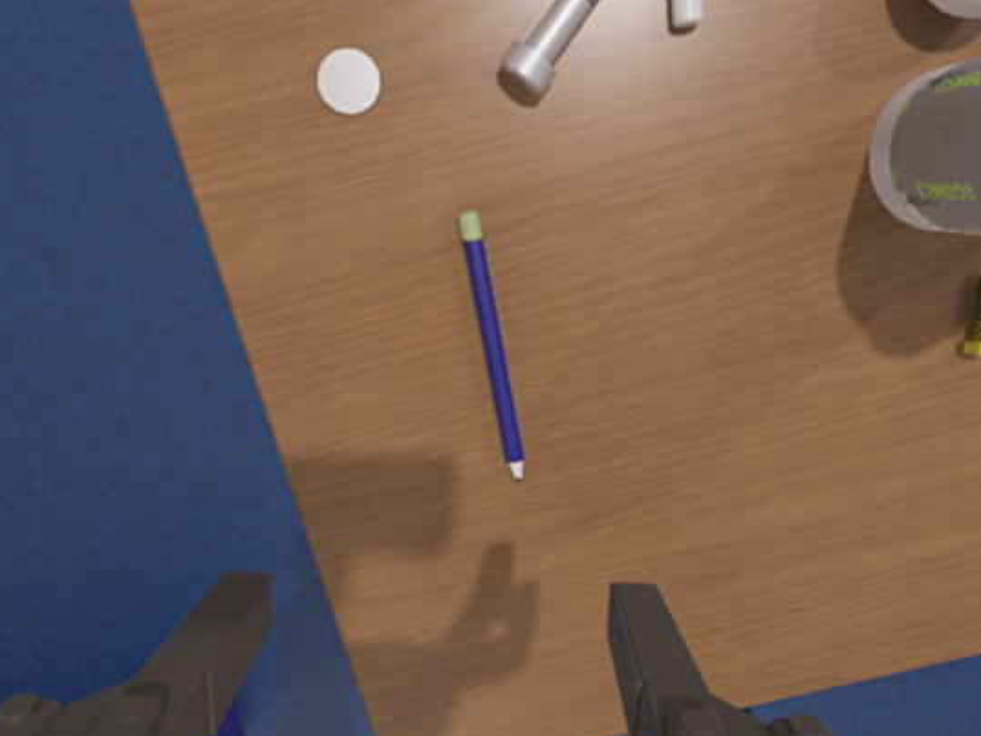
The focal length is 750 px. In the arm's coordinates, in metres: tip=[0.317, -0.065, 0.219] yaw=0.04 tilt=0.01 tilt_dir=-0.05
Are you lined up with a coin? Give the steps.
Coin: at (348, 81)
Where the gripper would land: (469, 392)
Error right in the image ≈ -0.046 m
Error up in the image ≈ 0.115 m
Image right, in the arm's axes = (cos(yaw), sin(yaw)) = (cos(0.04), sin(0.04)) = (0.999, 0.040)
Image up, in the arm's axes = (-sin(yaw), cos(yaw)) = (-0.040, 0.999)
Move = error right * image right + error up * image up = -0.046 * (0.999, 0.040) + 0.115 * (-0.040, 0.999) = (-0.051, 0.113) m
New position = tip + move = (0.317, -0.065) + (-0.051, 0.113) = (0.266, 0.048) m
Length of the move = sqrt((-0.051)^2 + 0.113^2) = 0.124 m
Lined up (within 0.02 m)? 0.124 >= 0.02, so no
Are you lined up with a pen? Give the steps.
Pen: at (491, 339)
Where the gripper would land: (469, 392)
Error right in the image ≈ 0.008 m
Error up in the image ≈ 0.023 m
Image right, in the arm's axes = (cos(yaw), sin(yaw)) = (cos(0.04), sin(0.04)) = (0.999, 0.040)
Image up, in the arm's axes = (-sin(yaw), cos(yaw)) = (-0.040, 0.999)
Move = error right * image right + error up * image up = 0.008 * (0.999, 0.040) + 0.023 * (-0.040, 0.999) = (0.007, 0.023) m
New position = tip + move = (0.317, -0.065) + (0.007, 0.023) = (0.324, -0.042) m
Length of the move = sqrt(0.007^2 + 0.023^2) = 0.024 m
Lined up (within 0.02 m)? 0.024 >= 0.02, so no
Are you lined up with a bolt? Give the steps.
Bolt: at (575, 2)
Where the gripper would land: (469, 392)
Error right in the image ≈ 0.033 m
Error up in the image ≈ 0.141 m
Image right, in the arm's axes = (cos(yaw), sin(yaw)) = (cos(0.04), sin(0.04)) = (0.999, 0.040)
Image up, in the arm's axes = (-sin(yaw), cos(yaw)) = (-0.040, 0.999)
Move = error right * image right + error up * image up = 0.033 * (0.999, 0.040) + 0.141 * (-0.040, 0.999) = (0.027, 0.142) m
New position = tip + move = (0.317, -0.065) + (0.027, 0.142) = (0.344, 0.077) m
Length of the move = sqrt(0.027^2 + 0.142^2) = 0.145 m
Lined up (within 0.02 m)? 0.145 >= 0.02, so no
